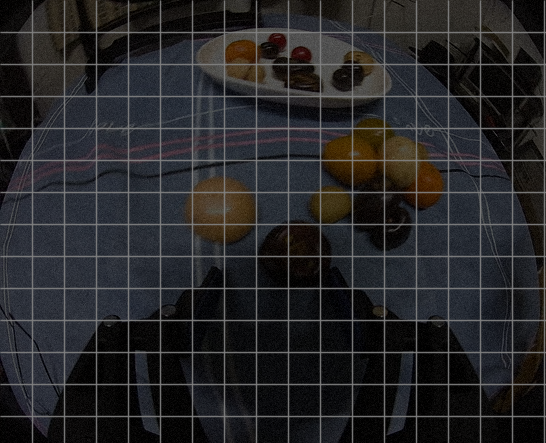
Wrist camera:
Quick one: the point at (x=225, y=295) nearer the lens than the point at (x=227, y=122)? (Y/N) Y
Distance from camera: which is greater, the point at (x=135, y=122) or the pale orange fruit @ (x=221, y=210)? point at (x=135, y=122)
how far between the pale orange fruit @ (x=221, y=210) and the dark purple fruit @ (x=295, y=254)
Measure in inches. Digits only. 1.9
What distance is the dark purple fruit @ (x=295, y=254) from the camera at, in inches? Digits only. 4.4
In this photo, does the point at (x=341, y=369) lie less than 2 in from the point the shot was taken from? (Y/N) N
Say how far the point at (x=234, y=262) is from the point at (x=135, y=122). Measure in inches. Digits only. 7.4
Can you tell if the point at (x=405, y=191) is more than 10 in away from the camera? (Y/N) N
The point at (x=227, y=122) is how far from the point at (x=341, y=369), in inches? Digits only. 8.6
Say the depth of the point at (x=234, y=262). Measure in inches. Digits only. 5.1
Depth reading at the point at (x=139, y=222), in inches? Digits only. 5.2
